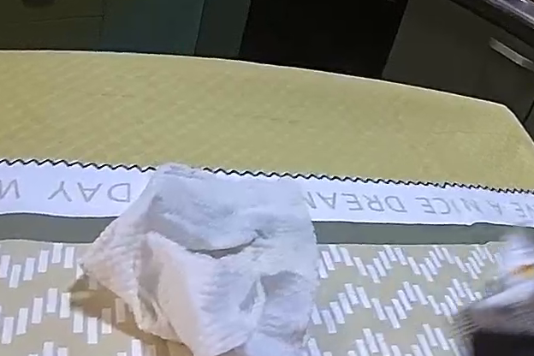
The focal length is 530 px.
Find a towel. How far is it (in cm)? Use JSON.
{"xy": [250, 232], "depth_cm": 31.2}
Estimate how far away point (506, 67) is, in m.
0.951
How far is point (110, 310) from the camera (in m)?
0.256
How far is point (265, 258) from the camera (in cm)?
30.5
